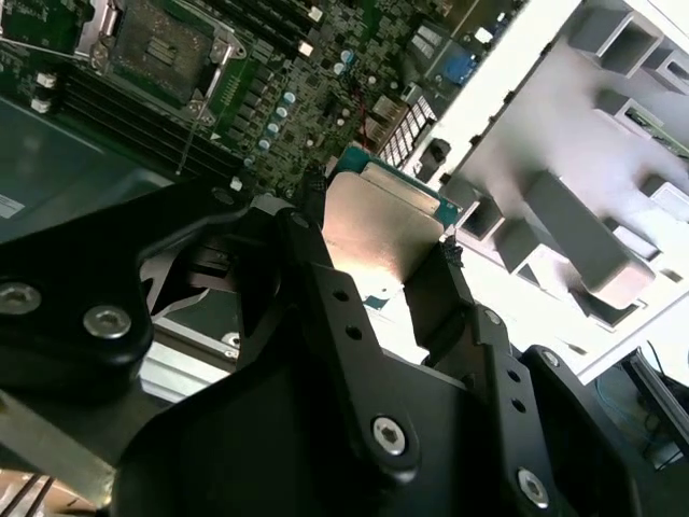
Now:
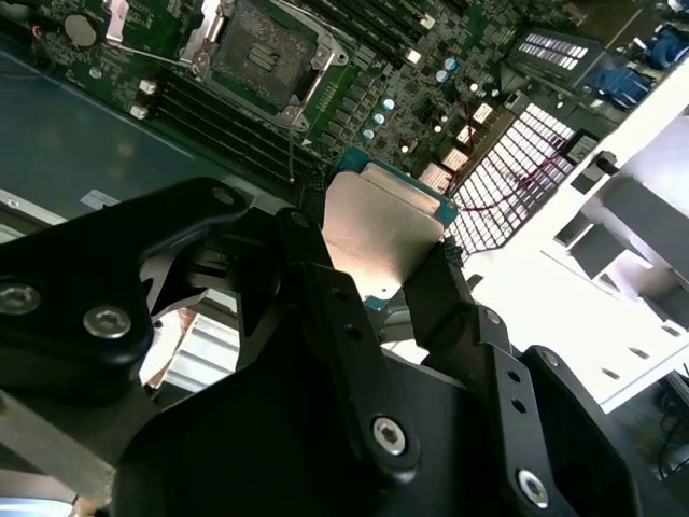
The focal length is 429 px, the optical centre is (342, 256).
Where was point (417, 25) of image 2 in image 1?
[307, 17]
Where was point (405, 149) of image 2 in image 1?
[310, 142]
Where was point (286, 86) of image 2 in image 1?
[188, 80]
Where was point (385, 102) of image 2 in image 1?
[286, 96]
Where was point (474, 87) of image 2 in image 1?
[372, 80]
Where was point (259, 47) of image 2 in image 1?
[157, 41]
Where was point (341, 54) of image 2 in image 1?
[240, 48]
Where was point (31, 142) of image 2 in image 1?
out of view
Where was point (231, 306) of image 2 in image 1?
hidden
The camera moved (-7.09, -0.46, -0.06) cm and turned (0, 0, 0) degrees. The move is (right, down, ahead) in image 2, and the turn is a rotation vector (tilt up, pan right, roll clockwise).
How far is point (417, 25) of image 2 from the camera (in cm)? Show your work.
Match in image 1: (307, 17)
Lens distortion: small
Corrected for the turn = (307, 17) rotated by (0, 0, 0) degrees = (307, 17)
Shift in x = 307 − 417 = -110 px
Pixels from centre = 307 − 342 = -35 px
Depth = (focal length × move right − pixels from centre × move ahead) / shift = (429 × (-7.09) − (-35) × (-0.06)) / (-110) = (-3041.61 − 2.1) / (-110) = -3043.71 / (-110) = 27.7 cm
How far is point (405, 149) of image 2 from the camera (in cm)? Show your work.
Match in image 1: (310, 142)
Lens distortion: small
Corrected for the turn = (310, 142) rotated by (0, 0, 0) degrees = (310, 142)
Shift in x = 310 − 405 = -95 px
Pixels from centre = 310 − 342 = -32 px
Depth = (focal length × move right − pixels from centre × move ahead) / shift = (429 × (-7.09) − (-32) × (-0.06)) / (-95) = (-3041.61 − 1.92) / (-95) = -3043.53 / (-95) = 32.0 cm
